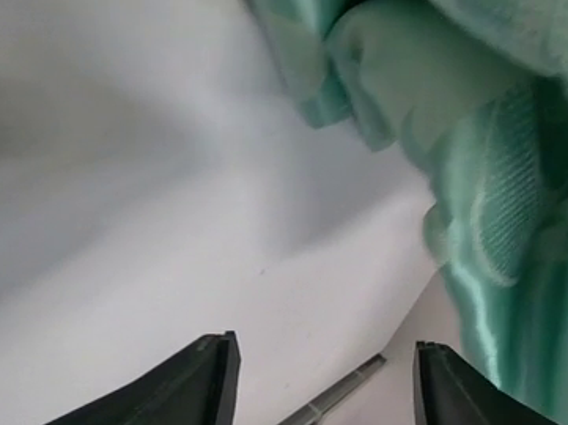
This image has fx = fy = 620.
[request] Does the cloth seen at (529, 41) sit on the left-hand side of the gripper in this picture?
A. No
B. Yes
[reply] A
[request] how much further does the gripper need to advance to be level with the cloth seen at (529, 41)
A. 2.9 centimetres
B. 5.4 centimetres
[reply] A
